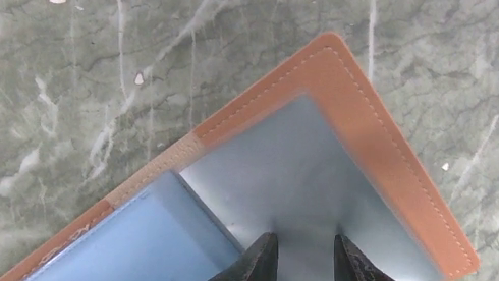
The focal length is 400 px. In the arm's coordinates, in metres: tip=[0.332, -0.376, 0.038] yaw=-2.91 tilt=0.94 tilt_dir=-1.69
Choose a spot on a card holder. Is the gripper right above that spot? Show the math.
Card holder: pixel (383, 157)
Going straight down, the gripper lands at: (298, 240)
Gap right in the image ~ 0.027 m
Gap up in the image ~ 0.034 m
Image right, in the arm's axes = (cos(yaw), sin(yaw)) = (cos(-2.91), sin(-2.91)) = (-0.973, -0.230)
Image up, in the arm's axes = (-sin(yaw), cos(yaw)) = (0.230, -0.973)
Move = gap right * image right + gap up * image up = 0.027 * (-0.973, -0.230) + 0.034 * (0.230, -0.973) = (-0.018, -0.039) m
New position = tip + move = (0.332, -0.376) + (-0.018, -0.039) = (0.314, -0.415) m
Distance to move = sqrt((-0.018)**2 + (-0.039)**2) = 0.043 m
Lined up (within 0.02 m)? 0.043 >= 0.02, so no
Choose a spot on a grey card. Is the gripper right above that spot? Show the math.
Grey card: pixel (289, 181)
Going straight down, the gripper lands at: (298, 240)
Gap right in the image ~ -0.006 m
Gap up in the image ~ 0.024 m
Image right, in the arm's axes = (cos(yaw), sin(yaw)) = (cos(-2.91), sin(-2.91)) = (-0.973, -0.230)
Image up, in the arm's axes = (-sin(yaw), cos(yaw)) = (0.230, -0.973)
Move = gap right * image right + gap up * image up = -0.006 * (-0.973, -0.230) + 0.024 * (0.230, -0.973) = (0.011, -0.022) m
New position = tip + move = (0.332, -0.376) + (0.011, -0.022) = (0.343, -0.398) m
Distance to move = sqrt(0.011**2 + (-0.022)**2) = 0.025 m
Lined up (within 0.02 m)? 0.025 >= 0.02, so no
